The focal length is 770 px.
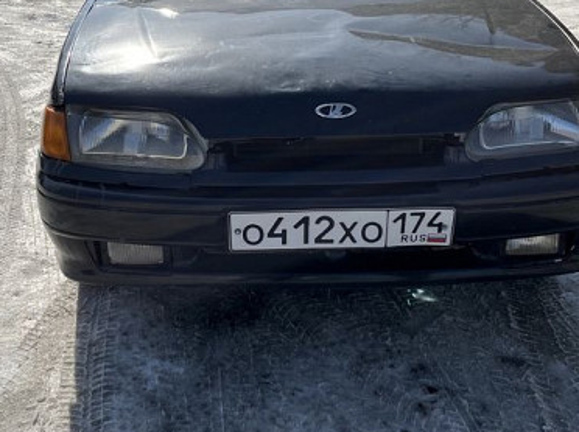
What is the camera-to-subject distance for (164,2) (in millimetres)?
2695

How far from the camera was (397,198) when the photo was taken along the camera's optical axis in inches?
79.3

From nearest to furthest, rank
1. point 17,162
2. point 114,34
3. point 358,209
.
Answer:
point 358,209 < point 114,34 < point 17,162

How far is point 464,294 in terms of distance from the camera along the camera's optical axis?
272cm

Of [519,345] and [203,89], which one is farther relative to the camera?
[519,345]

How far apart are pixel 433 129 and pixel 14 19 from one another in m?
7.07

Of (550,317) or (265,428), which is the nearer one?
(265,428)

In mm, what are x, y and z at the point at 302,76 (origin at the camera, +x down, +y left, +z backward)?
(-380, -36, -2081)

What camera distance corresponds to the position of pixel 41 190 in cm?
213

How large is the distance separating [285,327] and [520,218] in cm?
85

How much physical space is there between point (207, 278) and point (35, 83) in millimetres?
3921

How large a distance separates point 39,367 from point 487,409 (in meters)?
1.32

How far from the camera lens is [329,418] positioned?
82.9 inches

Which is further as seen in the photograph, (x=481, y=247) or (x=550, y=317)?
(x=550, y=317)

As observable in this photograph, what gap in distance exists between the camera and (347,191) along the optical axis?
2.01 meters

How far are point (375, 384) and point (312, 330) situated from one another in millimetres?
337

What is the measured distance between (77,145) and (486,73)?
1.15 metres

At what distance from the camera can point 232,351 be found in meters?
2.40

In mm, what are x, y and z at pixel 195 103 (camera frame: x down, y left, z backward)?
(-300, 250, -2025)

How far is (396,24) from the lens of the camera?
7.96 feet

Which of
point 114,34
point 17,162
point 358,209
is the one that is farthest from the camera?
point 17,162

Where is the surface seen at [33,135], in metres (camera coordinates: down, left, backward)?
(-0.46, 1.47, -4.38)

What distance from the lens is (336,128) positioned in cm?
199
